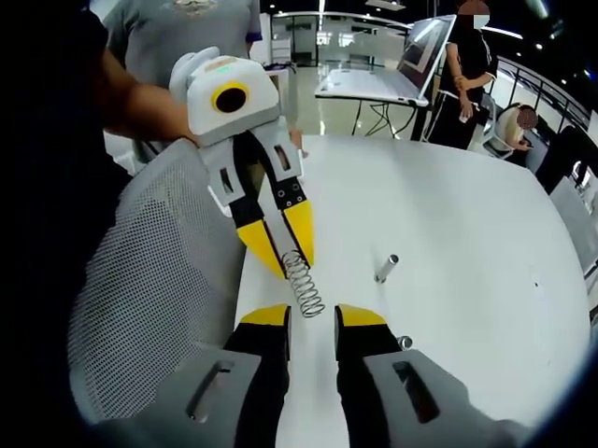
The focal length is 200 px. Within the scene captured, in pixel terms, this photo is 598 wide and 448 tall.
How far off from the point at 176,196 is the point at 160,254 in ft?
0.235

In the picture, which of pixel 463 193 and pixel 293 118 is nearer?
pixel 463 193

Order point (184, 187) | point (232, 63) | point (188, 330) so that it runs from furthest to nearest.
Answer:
point (184, 187) → point (188, 330) → point (232, 63)

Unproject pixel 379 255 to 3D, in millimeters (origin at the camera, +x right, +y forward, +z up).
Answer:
(106, 273, -48)

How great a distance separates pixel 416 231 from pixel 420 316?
0.145 metres

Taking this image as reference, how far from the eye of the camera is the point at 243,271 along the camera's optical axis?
0.263 metres

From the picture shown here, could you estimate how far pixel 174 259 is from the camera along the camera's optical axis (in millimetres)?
188

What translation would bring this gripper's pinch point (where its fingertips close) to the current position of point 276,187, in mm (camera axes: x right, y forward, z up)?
(-27, 25, 89)

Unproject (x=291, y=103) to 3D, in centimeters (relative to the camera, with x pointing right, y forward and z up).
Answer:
(-18.9, 223.3, 153.5)

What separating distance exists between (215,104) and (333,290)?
0.778ft

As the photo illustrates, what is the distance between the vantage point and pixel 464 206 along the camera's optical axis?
1.079 feet

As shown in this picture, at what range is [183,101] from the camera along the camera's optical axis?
11.6 cm

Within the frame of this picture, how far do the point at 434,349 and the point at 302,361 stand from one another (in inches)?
6.68

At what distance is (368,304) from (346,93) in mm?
413

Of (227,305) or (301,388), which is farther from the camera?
(227,305)

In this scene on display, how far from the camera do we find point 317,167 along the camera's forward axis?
41.0 cm

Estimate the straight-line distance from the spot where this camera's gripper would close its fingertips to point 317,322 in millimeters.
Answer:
110

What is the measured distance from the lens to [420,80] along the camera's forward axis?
0.311 metres

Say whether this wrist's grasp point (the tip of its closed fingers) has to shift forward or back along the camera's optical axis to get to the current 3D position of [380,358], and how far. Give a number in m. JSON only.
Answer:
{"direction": "back", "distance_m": 0.069}

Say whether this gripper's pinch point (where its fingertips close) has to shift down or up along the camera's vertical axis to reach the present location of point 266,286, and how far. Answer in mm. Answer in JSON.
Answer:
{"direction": "down", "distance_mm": 23}

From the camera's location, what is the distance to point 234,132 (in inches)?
5.80

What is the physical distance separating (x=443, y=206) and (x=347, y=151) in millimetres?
255

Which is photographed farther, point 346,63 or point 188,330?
point 346,63

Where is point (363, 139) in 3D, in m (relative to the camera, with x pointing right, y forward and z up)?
(0.156, 0.494, 0.225)

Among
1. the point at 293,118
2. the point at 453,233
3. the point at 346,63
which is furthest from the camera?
the point at 346,63

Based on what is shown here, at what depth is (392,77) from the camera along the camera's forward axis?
0.445 meters

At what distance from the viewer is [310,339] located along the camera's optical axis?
204mm
